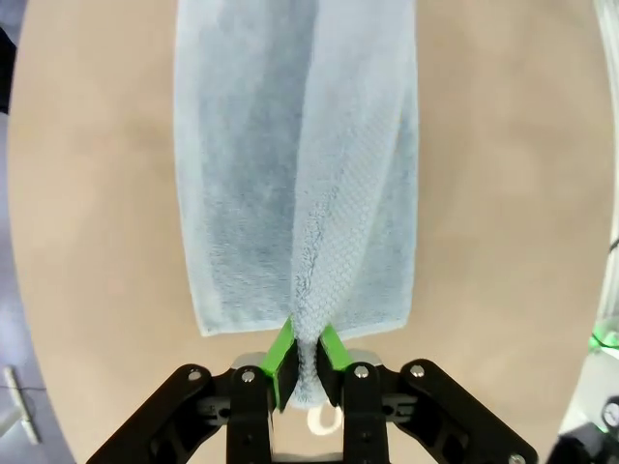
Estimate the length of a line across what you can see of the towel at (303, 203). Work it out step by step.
Physical size: about 17.5 cm
Opposite edges: (179, 203), (416, 203)
Size in the image = 416 - 179 = 237 px
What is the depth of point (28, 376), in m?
1.218
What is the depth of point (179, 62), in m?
0.226
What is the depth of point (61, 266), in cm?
25.1
